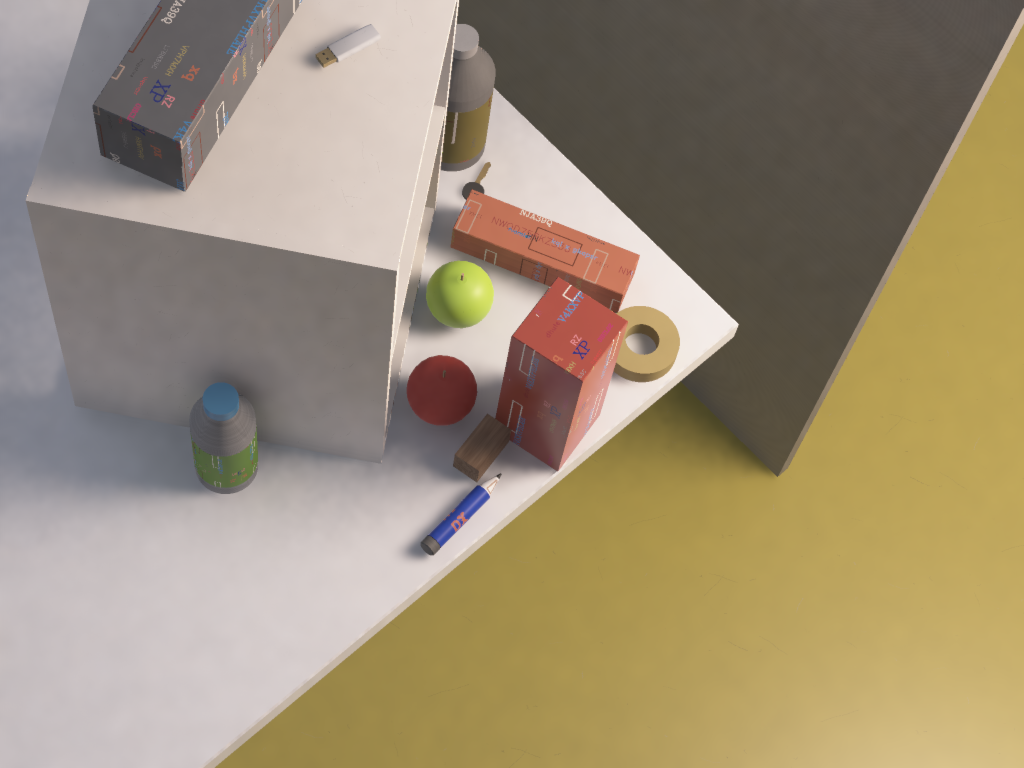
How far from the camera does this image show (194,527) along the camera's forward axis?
1.829 metres

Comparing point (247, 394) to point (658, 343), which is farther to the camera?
point (658, 343)

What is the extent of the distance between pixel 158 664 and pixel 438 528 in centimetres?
27.0

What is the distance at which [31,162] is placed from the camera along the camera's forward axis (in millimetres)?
1973

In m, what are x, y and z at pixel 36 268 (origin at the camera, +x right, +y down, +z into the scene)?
(-0.443, -0.107, 1.925)

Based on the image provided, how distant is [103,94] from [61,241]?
140 mm

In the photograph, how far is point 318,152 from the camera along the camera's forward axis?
1582 millimetres

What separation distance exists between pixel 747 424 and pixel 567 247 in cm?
85.3

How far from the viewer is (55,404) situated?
1.868m

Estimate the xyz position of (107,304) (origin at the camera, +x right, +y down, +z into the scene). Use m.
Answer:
(-0.327, -0.064, 1.674)

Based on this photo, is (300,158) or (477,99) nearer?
(300,158)

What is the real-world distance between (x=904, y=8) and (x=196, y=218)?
2.482 feet

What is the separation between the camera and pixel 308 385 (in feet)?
5.735

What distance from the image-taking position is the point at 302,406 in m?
1.788

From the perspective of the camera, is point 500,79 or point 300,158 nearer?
point 300,158

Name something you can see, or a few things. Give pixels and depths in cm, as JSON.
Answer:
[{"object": "USB stick", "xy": [348, 45], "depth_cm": 161.8}, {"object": "bottle", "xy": [224, 439], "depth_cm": 175.1}]

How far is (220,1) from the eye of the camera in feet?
5.086

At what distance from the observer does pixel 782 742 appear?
102.51 inches
